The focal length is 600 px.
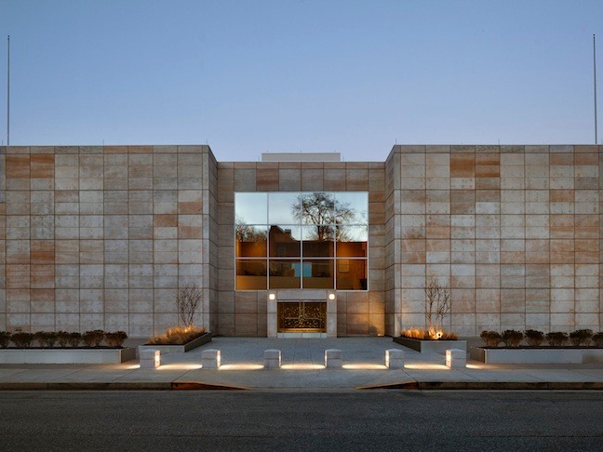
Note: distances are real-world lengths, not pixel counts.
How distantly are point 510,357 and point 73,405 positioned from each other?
14875 millimetres

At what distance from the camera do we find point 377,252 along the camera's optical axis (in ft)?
130

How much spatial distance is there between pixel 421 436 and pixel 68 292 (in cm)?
3063

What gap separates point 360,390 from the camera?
16.6 meters

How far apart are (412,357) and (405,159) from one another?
1516 centimetres

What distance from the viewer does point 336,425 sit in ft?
38.1

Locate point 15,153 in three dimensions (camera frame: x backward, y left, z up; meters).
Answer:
(-36.87, 17.54, 4.42)

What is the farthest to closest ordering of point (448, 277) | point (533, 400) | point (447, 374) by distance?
point (448, 277) → point (447, 374) → point (533, 400)

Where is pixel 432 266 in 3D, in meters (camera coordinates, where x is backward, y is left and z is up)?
(-35.84, -7.89, -2.44)

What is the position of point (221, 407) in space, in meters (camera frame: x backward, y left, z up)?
(-13.65, 1.82, -4.16)

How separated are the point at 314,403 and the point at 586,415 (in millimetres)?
5993

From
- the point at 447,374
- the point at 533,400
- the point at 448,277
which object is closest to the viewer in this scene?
the point at 533,400

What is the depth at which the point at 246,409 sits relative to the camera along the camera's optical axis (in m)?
13.4

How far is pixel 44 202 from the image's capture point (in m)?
36.8

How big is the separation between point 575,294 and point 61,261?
3132 centimetres

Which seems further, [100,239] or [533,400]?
[100,239]

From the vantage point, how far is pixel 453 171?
36.3m

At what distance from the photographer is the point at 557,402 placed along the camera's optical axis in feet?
47.1

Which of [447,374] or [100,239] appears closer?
[447,374]

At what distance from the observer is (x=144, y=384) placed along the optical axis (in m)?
16.9

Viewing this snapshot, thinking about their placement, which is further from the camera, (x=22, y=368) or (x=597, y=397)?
(x=22, y=368)

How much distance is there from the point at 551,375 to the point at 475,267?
18.2 m

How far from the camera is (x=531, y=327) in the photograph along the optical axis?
117ft
